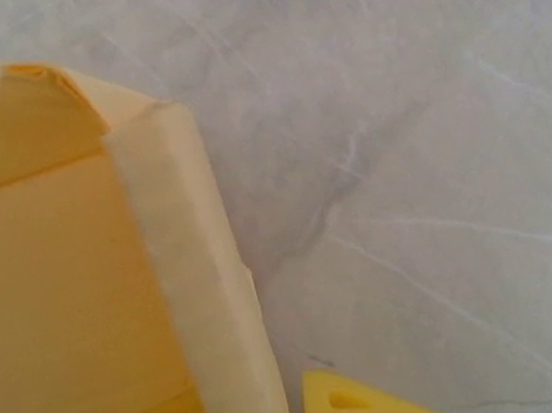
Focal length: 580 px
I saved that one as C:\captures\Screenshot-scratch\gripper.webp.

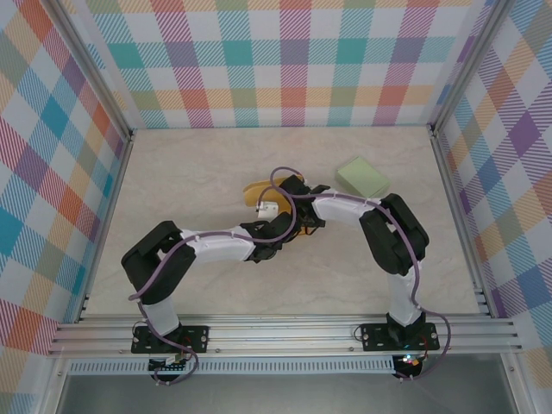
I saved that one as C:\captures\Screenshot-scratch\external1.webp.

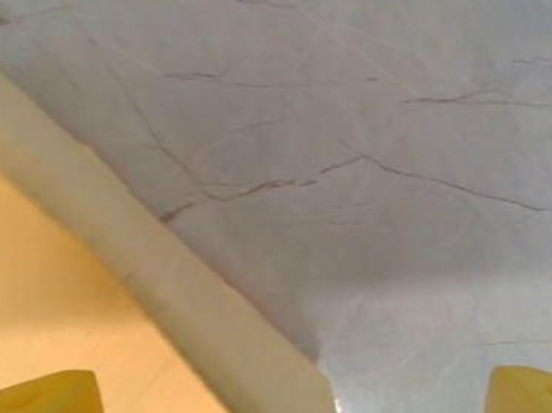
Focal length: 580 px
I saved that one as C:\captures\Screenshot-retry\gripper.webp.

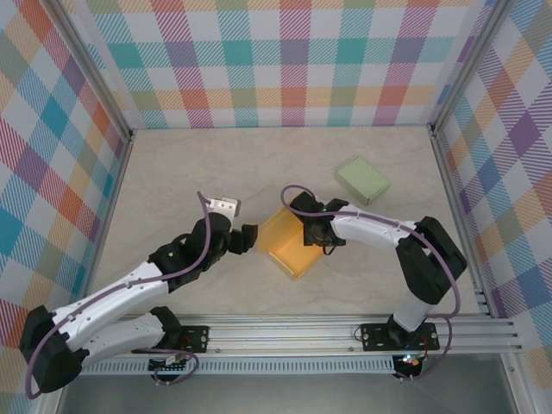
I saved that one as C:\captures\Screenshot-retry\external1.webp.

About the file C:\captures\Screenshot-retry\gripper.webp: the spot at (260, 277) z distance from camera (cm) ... 13.4
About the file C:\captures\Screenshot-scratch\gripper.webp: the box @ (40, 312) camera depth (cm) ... 9.3
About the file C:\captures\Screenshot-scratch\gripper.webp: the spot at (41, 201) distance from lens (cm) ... 9.1
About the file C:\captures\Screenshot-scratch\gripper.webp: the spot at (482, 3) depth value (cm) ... 9.1
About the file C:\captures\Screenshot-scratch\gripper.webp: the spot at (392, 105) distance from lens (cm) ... 9.3
